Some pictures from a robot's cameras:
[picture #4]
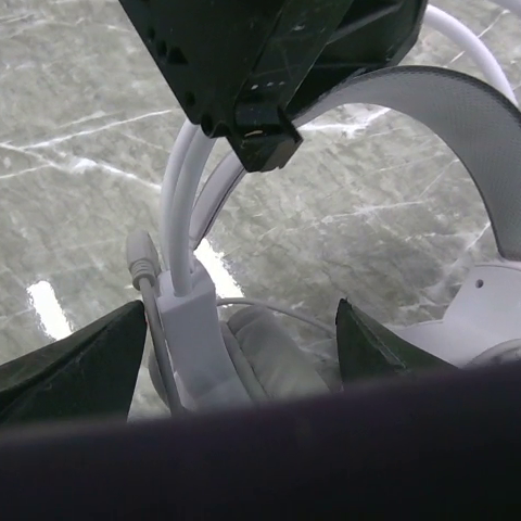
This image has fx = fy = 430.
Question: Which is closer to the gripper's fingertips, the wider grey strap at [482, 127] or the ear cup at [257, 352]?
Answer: The ear cup

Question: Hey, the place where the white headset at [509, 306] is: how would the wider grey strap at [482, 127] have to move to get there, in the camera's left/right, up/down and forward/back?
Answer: Right 2.7 centimeters, down 7.4 centimeters, forward 2.7 centimeters

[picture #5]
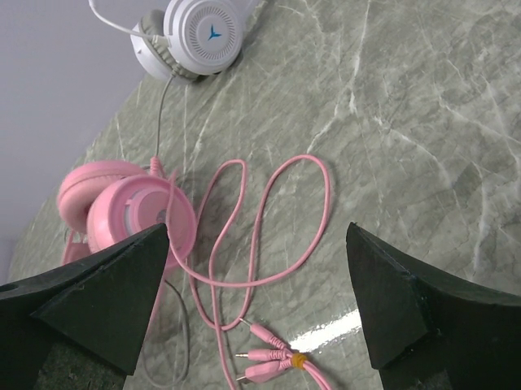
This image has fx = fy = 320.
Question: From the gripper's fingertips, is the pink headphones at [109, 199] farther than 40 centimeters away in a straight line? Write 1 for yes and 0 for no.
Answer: 0

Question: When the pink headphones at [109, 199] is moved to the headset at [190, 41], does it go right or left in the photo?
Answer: Right

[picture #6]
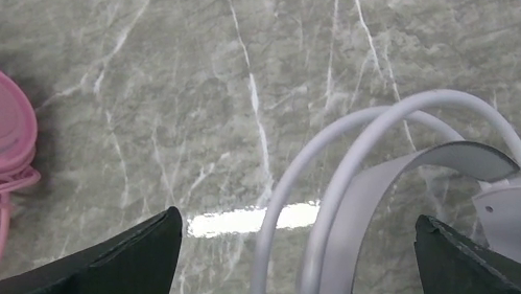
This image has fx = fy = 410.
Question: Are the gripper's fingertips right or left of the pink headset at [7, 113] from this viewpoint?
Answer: Right

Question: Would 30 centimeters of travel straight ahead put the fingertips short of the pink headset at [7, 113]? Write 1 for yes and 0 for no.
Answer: 0

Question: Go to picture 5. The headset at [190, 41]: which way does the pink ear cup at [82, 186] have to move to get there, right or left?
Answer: Right

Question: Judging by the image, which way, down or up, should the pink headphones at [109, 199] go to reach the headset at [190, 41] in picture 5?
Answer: Up

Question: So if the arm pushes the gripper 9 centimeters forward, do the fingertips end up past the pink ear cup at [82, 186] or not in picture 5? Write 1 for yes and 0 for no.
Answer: 0

